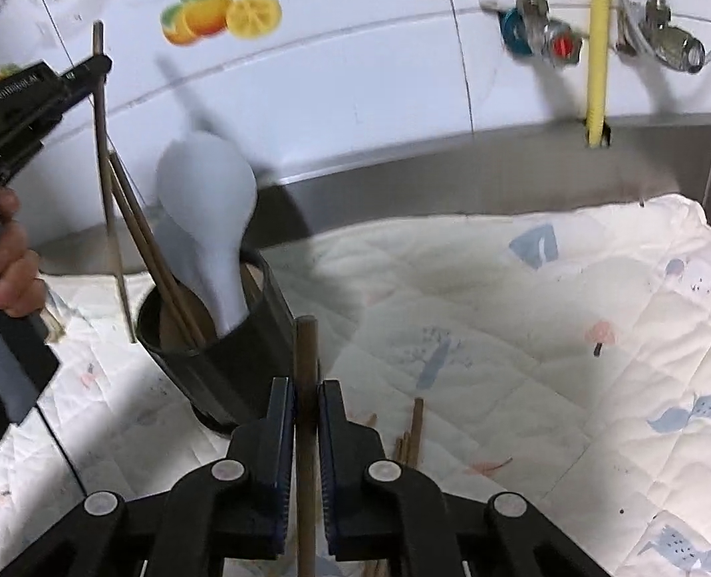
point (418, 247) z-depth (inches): 14.4
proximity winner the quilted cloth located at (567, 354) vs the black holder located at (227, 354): black holder
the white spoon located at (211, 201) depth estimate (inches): 10.7
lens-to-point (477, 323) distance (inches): 12.9
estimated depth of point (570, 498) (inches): 8.4
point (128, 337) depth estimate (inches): 14.8
